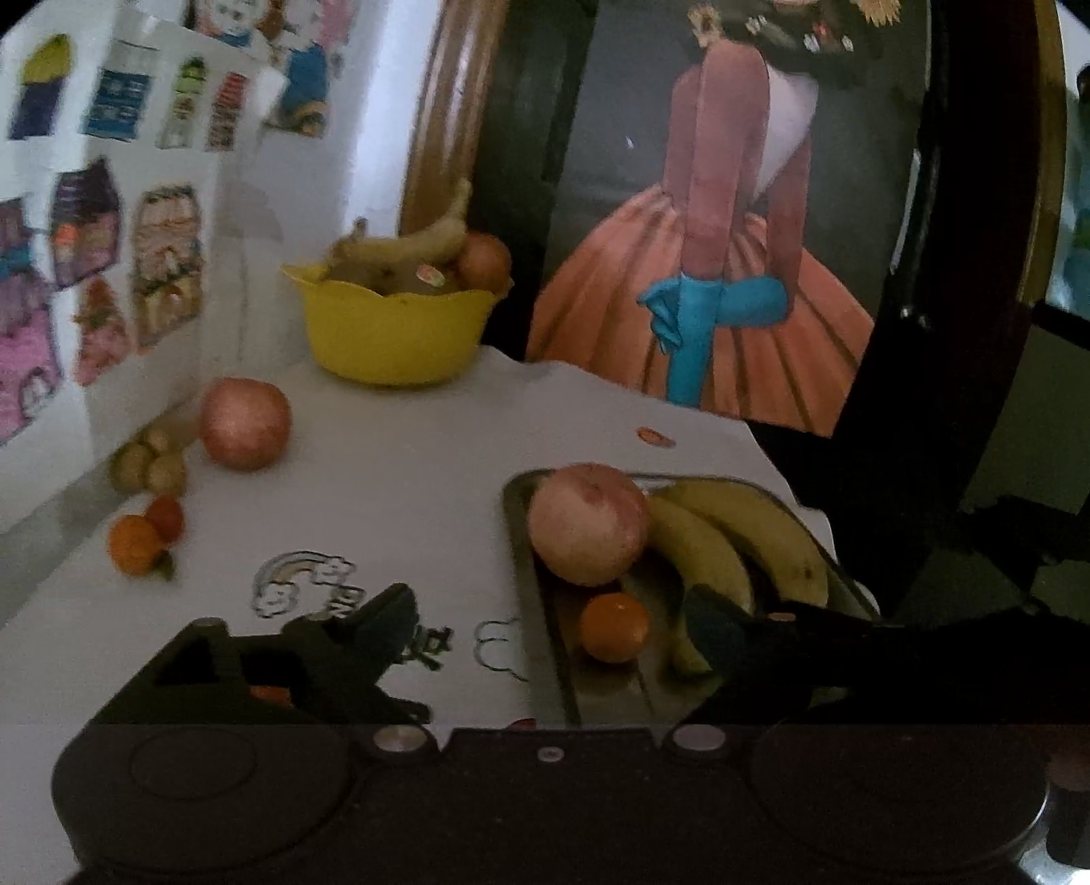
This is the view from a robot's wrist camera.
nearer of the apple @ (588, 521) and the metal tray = metal tray
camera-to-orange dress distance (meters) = 0.82
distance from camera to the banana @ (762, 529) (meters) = 0.29
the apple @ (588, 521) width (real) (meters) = 0.06
